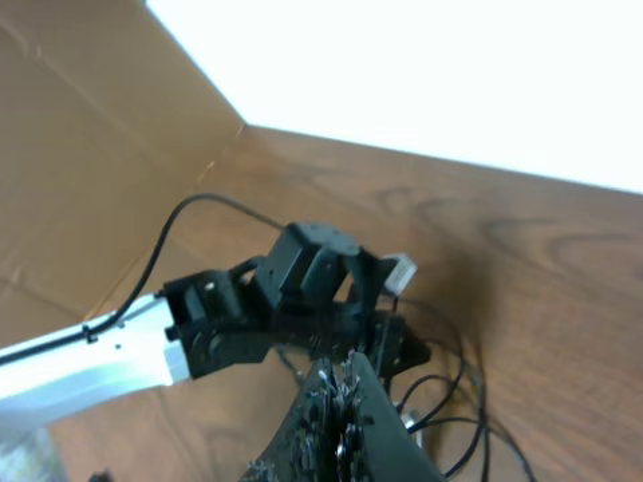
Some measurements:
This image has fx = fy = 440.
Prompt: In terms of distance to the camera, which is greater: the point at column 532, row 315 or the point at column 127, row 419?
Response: The point at column 127, row 419.

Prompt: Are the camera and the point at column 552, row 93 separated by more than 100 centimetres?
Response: No.

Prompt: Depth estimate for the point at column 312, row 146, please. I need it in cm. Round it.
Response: 93 centimetres.

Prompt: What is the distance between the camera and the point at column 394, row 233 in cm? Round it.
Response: 69 centimetres.

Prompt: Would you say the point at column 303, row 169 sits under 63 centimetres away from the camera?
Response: No.

